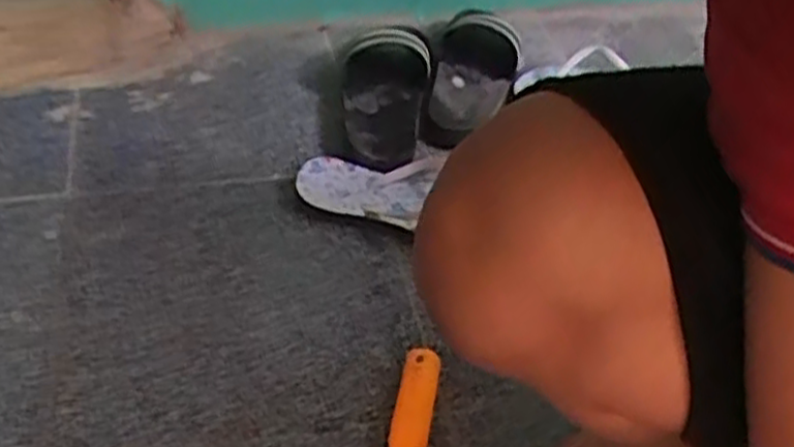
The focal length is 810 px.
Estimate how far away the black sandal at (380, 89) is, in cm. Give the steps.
Endpoints: (396, 26), (368, 167)
Real size ≈ 16.4 cm
Size in pixels = sqrt((396 - 368)^2 + (167 - 26)^2) = 144 px
Distance = focal length * real size / size in pixels = 810 * 16.4 / 144 = 92.2 cm
